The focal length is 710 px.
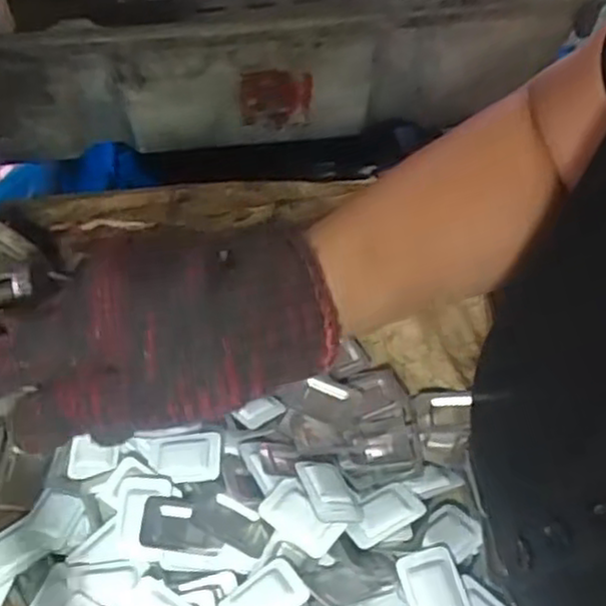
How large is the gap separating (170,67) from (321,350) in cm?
35.4

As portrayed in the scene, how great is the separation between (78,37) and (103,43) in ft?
0.063

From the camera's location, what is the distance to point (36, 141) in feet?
2.073

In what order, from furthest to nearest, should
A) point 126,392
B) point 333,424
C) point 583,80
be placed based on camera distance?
point 333,424
point 583,80
point 126,392

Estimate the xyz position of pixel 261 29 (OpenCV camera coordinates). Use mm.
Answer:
(-33, -209, 549)

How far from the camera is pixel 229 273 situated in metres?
0.299

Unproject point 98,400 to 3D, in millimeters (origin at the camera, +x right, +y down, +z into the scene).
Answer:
(-88, 41, 294)

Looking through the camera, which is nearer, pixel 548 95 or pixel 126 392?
pixel 126 392

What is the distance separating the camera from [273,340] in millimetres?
299

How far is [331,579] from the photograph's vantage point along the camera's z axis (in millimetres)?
338

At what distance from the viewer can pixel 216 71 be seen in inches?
23.22

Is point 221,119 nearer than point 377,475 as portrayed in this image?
No

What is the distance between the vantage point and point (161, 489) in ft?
1.154

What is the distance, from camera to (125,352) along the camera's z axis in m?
0.281

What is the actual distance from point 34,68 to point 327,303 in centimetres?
38.2

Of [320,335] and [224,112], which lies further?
[224,112]

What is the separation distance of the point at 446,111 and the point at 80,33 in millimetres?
343

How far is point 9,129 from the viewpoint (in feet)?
2.015

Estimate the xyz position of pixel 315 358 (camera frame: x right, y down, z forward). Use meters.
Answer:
(0.004, 0.025, 0.315)

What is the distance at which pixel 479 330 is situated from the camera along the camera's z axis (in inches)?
17.28

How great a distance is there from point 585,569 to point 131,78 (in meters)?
0.494

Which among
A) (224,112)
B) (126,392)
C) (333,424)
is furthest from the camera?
(224,112)

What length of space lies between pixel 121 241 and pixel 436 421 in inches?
9.02
